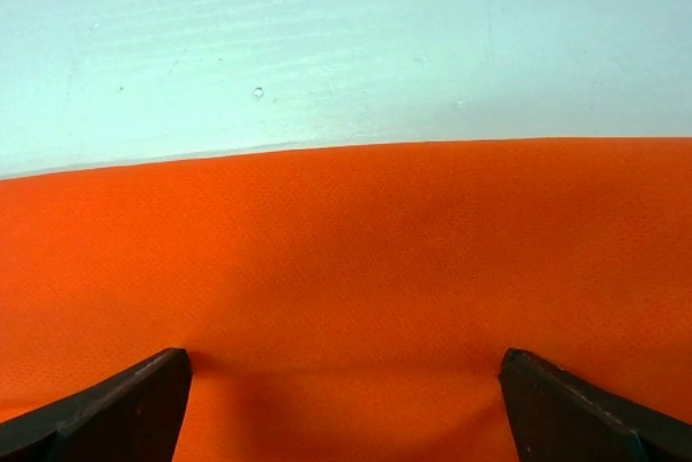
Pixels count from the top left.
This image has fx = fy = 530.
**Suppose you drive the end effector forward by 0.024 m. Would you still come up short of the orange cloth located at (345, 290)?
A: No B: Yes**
A

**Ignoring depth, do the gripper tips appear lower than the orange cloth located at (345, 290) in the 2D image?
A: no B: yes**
B

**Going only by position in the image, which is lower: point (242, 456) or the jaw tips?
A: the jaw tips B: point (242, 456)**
B

